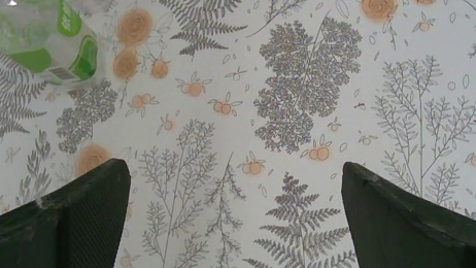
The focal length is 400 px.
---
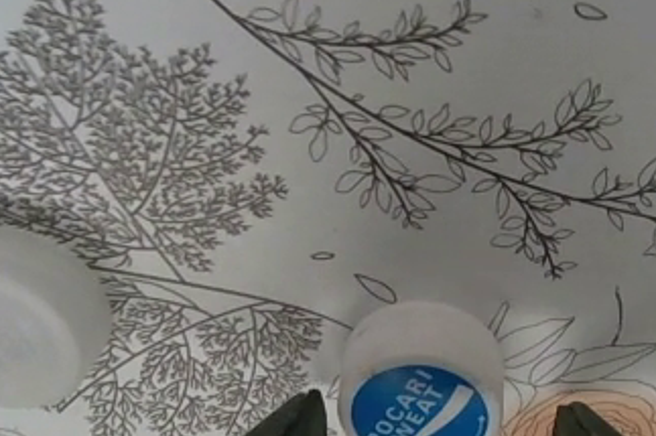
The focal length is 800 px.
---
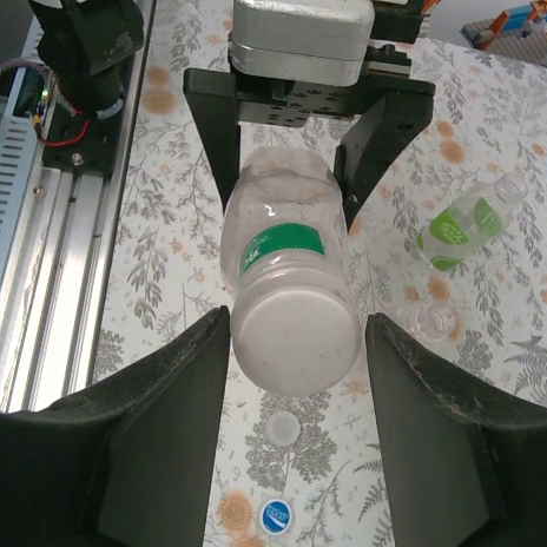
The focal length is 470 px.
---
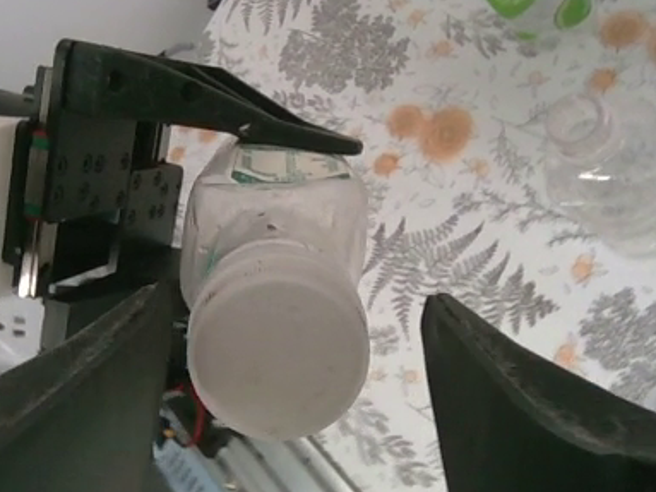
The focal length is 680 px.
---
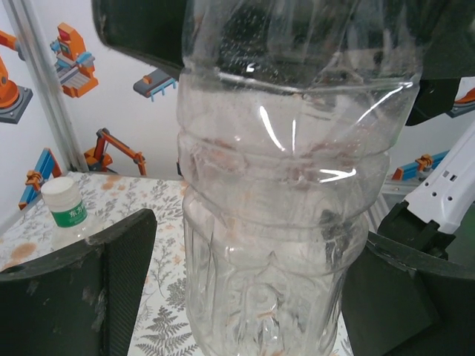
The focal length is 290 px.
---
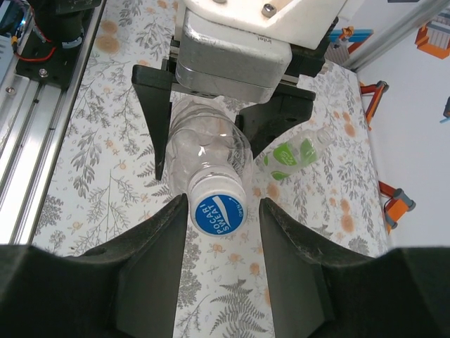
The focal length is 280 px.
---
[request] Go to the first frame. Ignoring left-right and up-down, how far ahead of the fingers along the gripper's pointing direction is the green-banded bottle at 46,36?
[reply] 180 mm.
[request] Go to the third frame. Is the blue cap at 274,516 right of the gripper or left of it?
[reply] Left.
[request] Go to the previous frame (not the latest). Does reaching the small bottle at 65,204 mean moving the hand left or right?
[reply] Left.
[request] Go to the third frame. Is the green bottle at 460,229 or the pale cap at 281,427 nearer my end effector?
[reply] The pale cap.
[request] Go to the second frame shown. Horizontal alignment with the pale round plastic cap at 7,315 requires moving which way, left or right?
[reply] Left.
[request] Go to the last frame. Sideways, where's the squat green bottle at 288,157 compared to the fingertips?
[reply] Right 108 mm.
